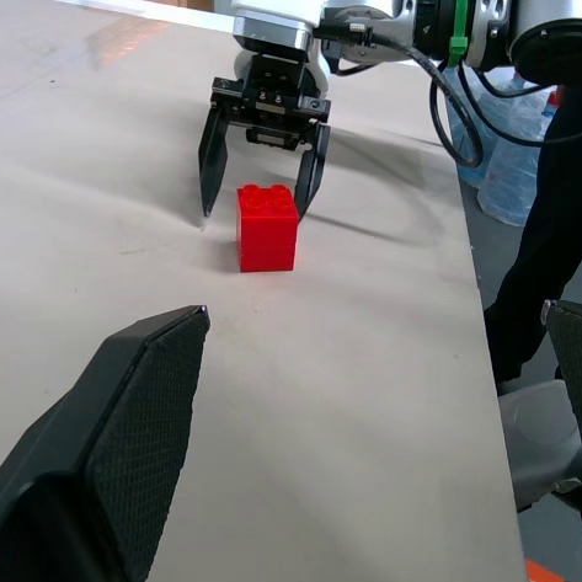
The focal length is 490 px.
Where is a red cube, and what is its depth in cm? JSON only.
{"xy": [267, 209], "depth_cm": 26.2}
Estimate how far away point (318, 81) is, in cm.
32.5
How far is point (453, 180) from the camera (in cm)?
40.5
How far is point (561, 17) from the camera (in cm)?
29.1
